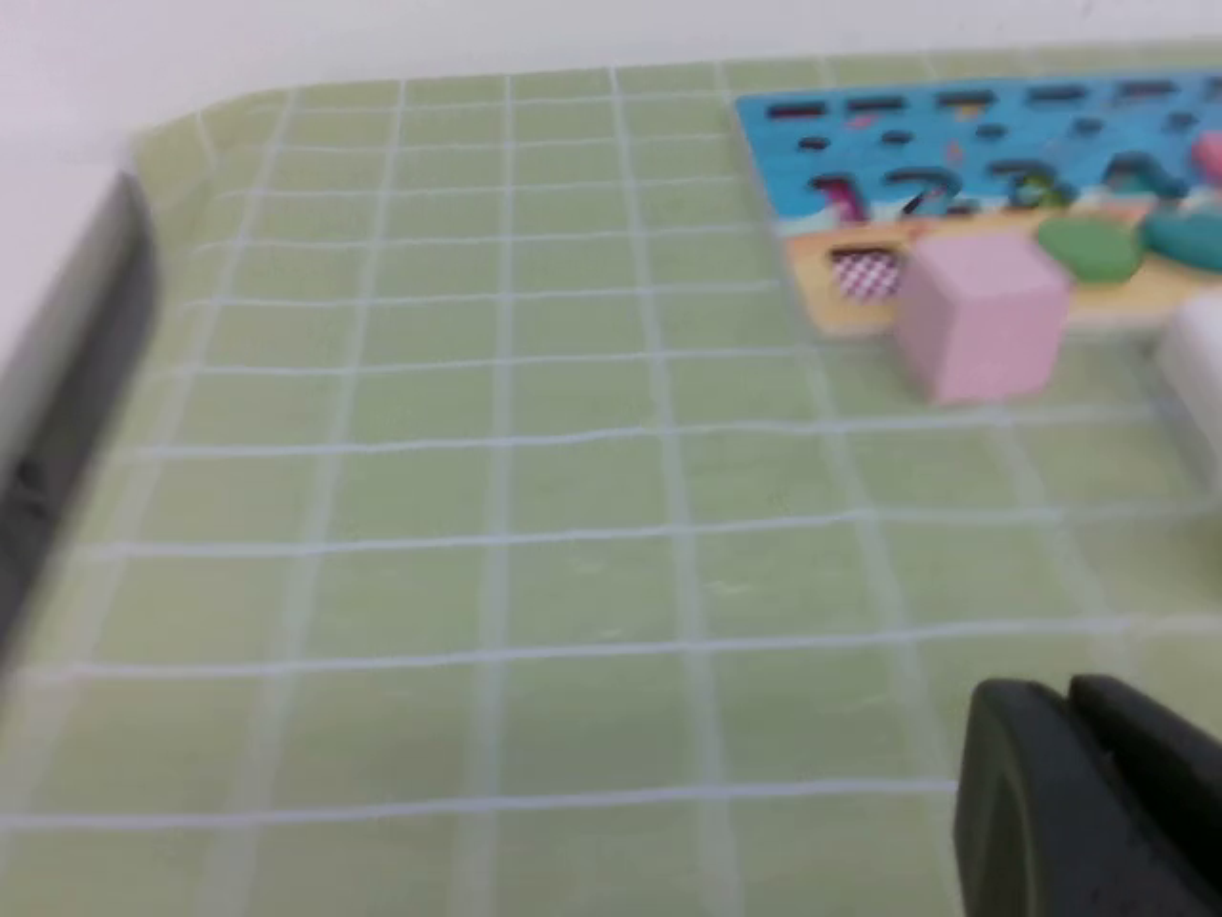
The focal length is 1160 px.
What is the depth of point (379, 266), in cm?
40.7
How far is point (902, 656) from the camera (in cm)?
27.2
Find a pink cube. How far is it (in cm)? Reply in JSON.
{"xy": [982, 297], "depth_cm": 32.2}
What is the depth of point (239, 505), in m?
0.309
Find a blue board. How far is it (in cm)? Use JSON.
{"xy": [978, 144], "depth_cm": 47.1}
